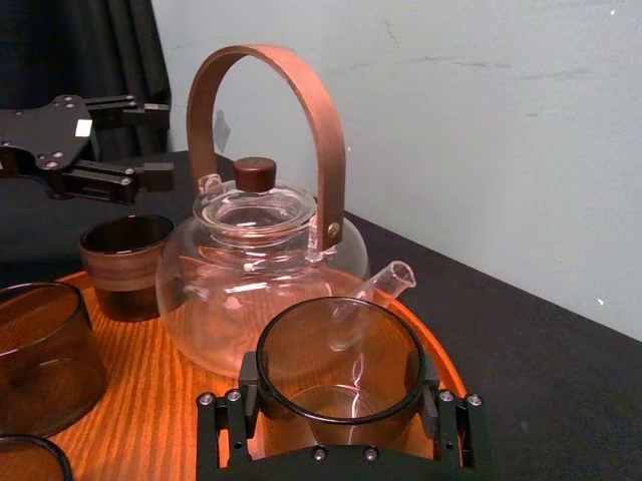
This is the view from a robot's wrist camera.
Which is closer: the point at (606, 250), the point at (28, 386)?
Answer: The point at (28, 386).
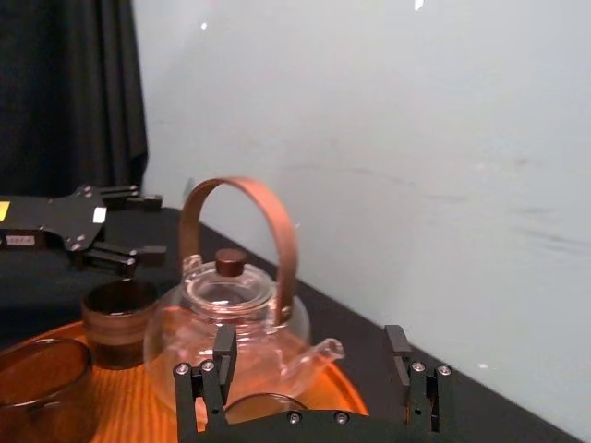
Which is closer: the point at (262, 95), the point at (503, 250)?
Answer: The point at (503, 250).
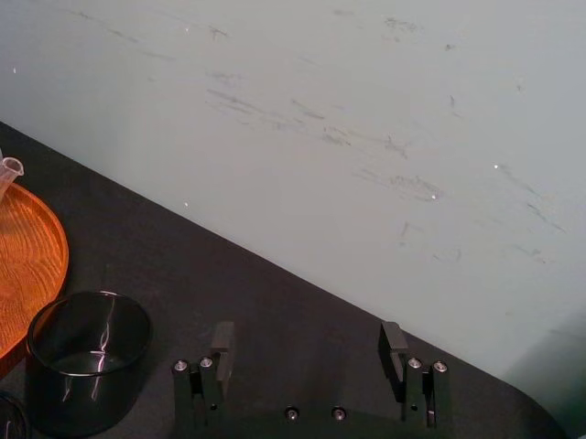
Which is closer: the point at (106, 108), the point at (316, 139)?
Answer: The point at (316, 139).
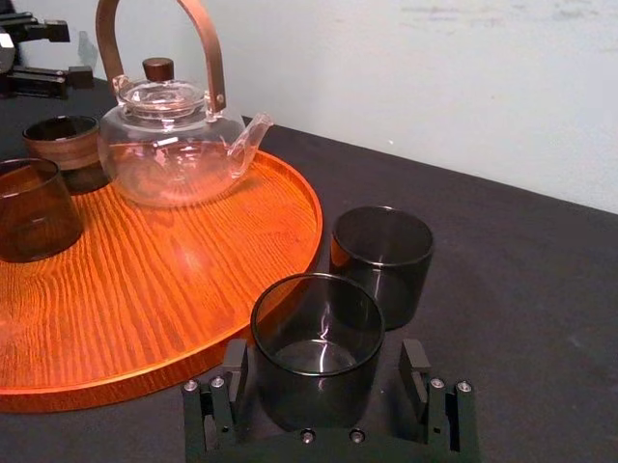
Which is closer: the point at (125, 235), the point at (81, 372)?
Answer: The point at (81, 372).
